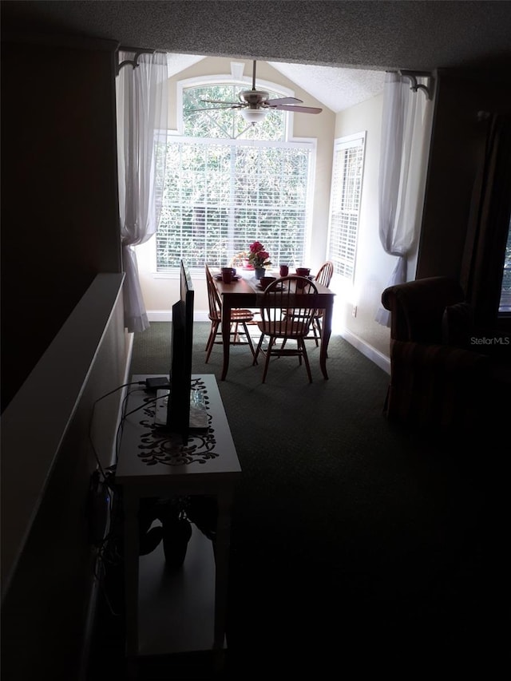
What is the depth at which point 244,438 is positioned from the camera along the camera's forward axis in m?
3.34

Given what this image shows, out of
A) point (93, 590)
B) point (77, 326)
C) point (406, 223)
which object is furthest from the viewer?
point (406, 223)

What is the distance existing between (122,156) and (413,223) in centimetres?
236

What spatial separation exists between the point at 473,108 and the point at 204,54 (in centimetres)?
211

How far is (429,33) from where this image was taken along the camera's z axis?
3.11 metres

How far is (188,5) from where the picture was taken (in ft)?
9.20

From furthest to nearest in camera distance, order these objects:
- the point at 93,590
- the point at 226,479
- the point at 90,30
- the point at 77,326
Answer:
the point at 90,30, the point at 77,326, the point at 93,590, the point at 226,479

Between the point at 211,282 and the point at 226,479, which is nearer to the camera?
the point at 226,479

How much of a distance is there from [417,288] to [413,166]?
122cm

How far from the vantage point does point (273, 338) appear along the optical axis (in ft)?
14.3

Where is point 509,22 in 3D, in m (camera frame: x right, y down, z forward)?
(1.44, -1.81, 2.95)

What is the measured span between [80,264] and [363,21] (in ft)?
7.92

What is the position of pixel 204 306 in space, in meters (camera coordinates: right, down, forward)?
(-0.62, -0.41, 6.28)

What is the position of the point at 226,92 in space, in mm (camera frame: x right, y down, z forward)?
(-329, -2807, 5867)

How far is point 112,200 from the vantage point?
3.71m

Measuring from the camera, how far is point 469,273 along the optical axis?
13.7 ft

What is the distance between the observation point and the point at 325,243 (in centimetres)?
641

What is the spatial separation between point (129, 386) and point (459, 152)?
3.34 m

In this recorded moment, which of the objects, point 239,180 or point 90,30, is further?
point 239,180

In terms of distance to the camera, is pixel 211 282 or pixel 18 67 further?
pixel 211 282

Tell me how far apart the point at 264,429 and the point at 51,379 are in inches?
80.4

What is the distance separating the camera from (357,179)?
5441 millimetres

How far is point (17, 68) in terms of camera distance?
3398mm
